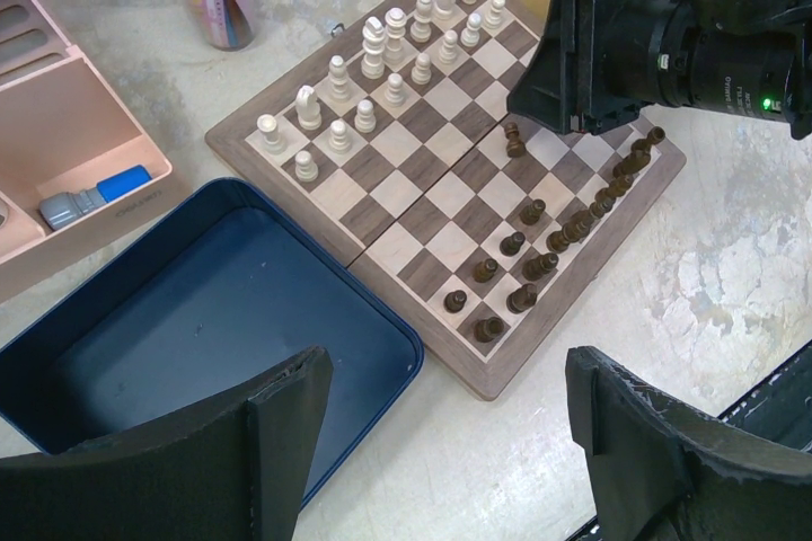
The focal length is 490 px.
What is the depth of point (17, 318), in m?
0.317
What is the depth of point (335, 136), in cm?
36.2
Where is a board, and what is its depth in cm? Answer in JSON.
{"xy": [411, 203], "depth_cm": 37.1}
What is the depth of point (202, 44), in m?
0.389
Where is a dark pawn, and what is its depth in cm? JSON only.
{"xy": [520, 301], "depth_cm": 35.1}
